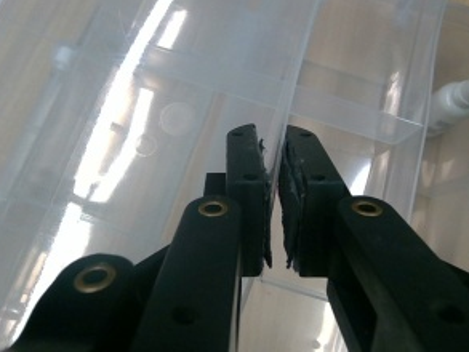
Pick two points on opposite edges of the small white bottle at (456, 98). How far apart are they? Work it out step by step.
Actual span: about 2.9 cm
Opposite edges: (447, 84), (468, 116)
Span in pixels = sqrt((468 - 447)^2 + (116 - 84)^2) = 38 px
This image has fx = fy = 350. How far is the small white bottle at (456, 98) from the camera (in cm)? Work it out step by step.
Distance = focal length * actual span / span in pixels = 350 * 2.9 / 38 = 26.7 cm
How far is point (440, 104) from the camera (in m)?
0.270
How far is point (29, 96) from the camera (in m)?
0.305
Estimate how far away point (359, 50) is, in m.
0.333
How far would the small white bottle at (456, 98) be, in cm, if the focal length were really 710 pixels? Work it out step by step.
Distance = focal length * actual span / span in pixels = 710 * 2.9 / 38 = 54.2 cm
